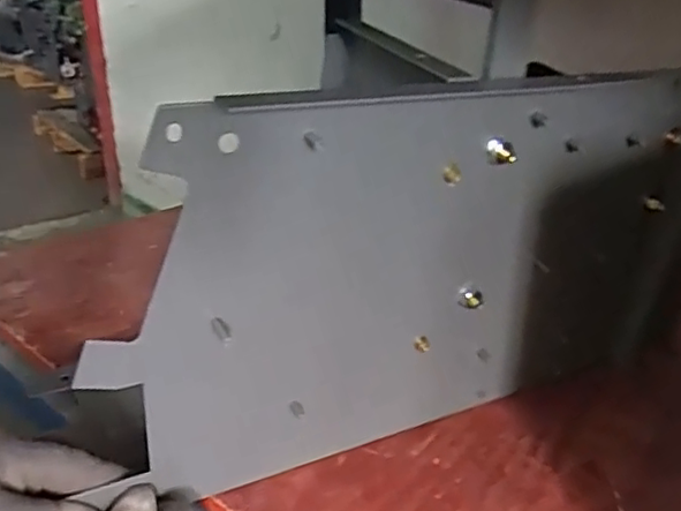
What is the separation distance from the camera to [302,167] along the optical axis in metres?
0.360

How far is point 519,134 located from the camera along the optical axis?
41.3cm

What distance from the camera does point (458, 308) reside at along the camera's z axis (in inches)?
18.24

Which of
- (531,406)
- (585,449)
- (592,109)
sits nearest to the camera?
(592,109)

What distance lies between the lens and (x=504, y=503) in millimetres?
436

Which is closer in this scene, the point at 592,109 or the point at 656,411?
the point at 592,109

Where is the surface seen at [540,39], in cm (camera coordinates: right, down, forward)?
(26.5, -28.4, 93.3)

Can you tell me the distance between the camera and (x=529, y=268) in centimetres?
48.4

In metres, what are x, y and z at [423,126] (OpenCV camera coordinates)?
(0.044, -0.069, 0.378)

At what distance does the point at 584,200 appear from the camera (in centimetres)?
47.2

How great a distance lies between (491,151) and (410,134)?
2.34 inches

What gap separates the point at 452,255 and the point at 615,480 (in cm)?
18.5

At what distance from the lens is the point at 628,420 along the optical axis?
20.09 inches

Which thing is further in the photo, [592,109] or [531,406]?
[531,406]

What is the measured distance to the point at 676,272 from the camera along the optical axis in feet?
1.844

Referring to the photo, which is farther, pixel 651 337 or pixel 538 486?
pixel 651 337

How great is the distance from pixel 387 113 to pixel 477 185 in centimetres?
8.8

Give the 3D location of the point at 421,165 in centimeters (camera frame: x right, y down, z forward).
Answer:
(4.5, -5.0, 39.3)

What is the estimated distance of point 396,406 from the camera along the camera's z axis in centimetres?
47.6

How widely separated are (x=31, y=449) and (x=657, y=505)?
1.218ft

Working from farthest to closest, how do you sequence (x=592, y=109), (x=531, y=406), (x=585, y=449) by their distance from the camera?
1. (x=531, y=406)
2. (x=585, y=449)
3. (x=592, y=109)

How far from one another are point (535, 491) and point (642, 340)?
7.79 inches

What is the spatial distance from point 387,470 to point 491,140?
221 mm
